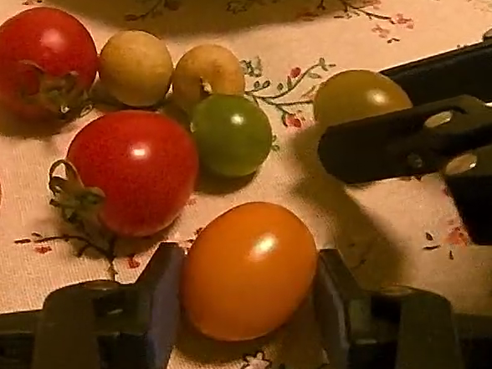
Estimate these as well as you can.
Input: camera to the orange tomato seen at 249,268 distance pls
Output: 143 mm
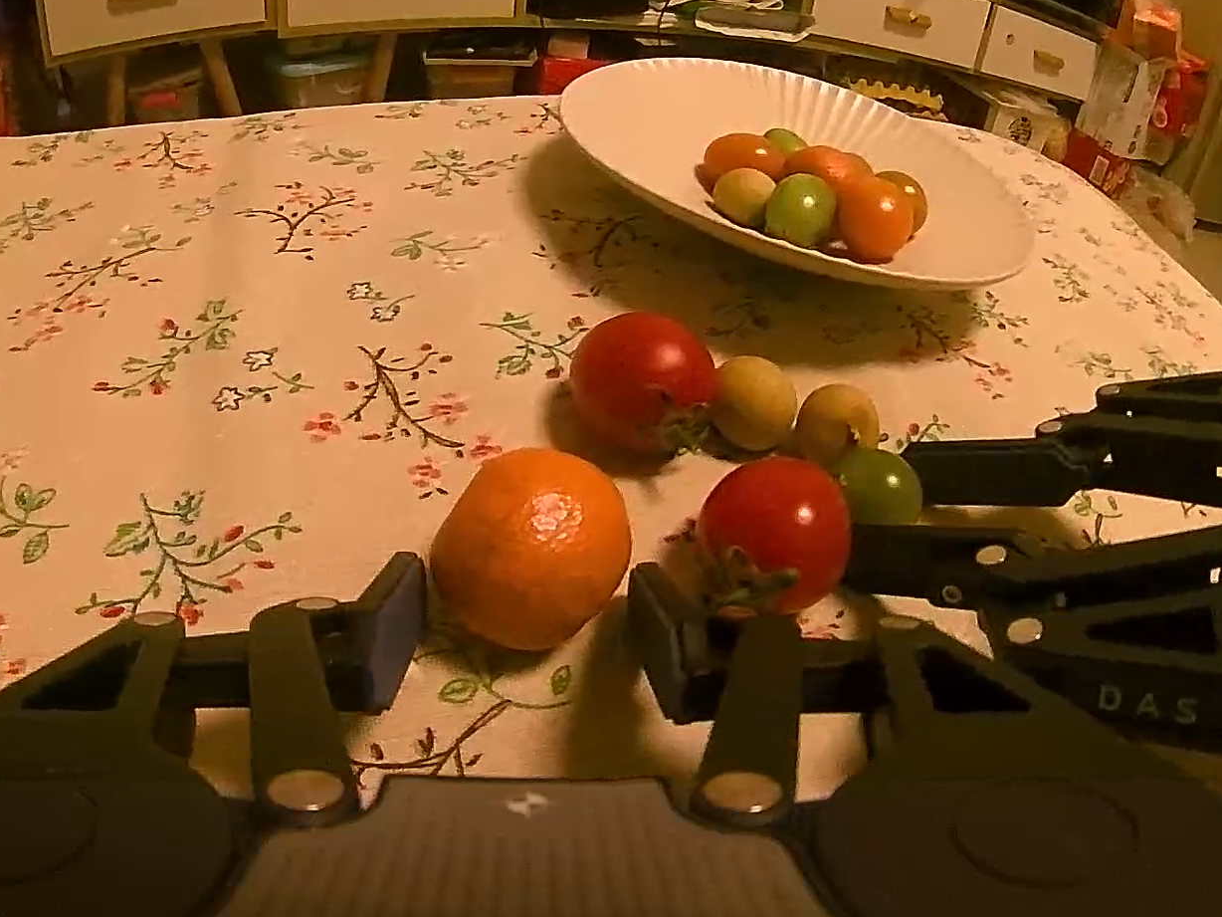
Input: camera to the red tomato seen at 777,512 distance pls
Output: 155 mm
